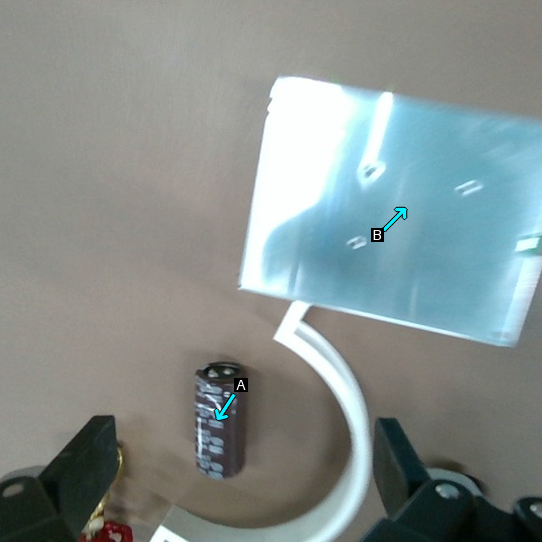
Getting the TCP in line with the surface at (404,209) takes 2.8 inches right and 3.5 inches up.
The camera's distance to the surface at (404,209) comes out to 7.9 inches.
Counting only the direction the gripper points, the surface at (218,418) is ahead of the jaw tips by 3.3 inches.
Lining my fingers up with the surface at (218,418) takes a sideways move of 0.8 inches left.
